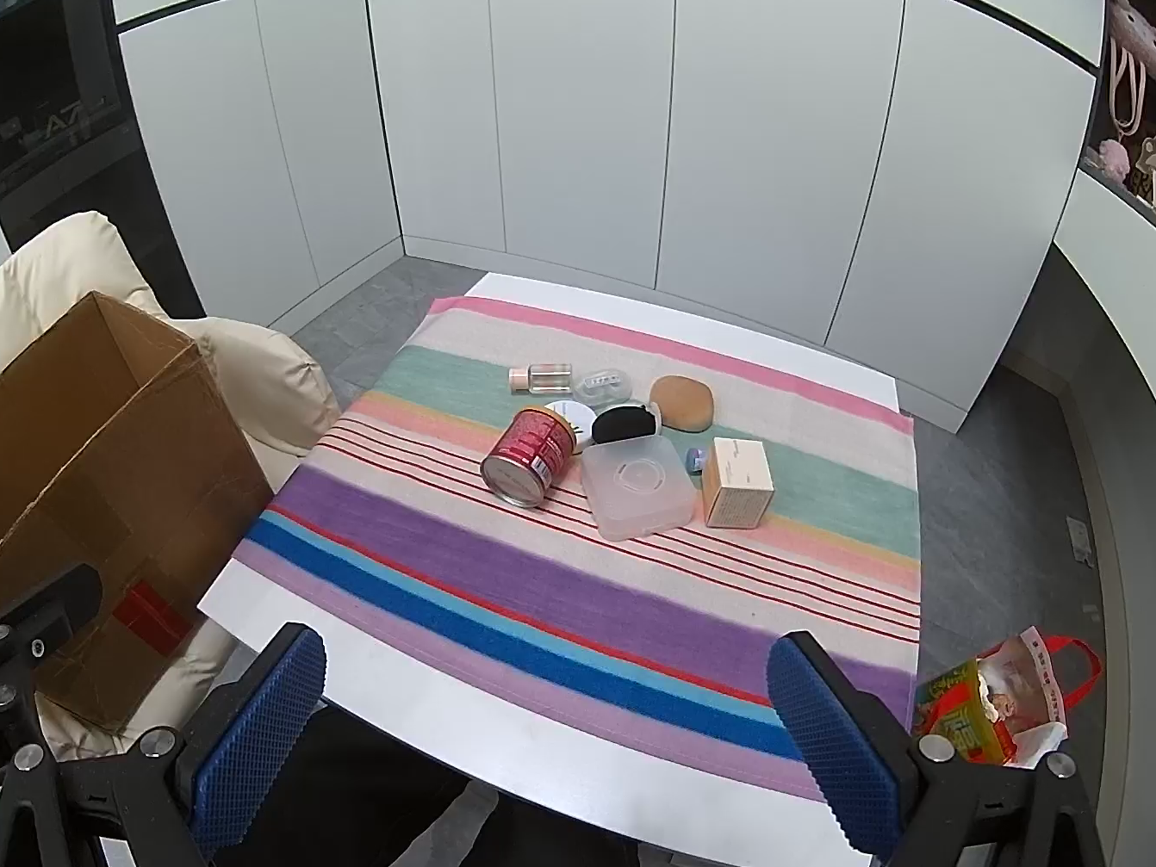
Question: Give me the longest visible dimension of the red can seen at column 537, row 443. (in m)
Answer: 0.080 meters

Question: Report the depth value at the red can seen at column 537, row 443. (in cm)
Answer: 40.4 centimeters

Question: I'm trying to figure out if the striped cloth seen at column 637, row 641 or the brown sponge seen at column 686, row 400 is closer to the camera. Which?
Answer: the striped cloth

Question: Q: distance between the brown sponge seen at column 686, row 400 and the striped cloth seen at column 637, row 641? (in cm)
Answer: 23.9 centimeters

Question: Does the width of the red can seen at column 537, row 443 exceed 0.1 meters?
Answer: nope

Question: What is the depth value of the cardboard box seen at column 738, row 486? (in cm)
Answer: 37.3 centimeters

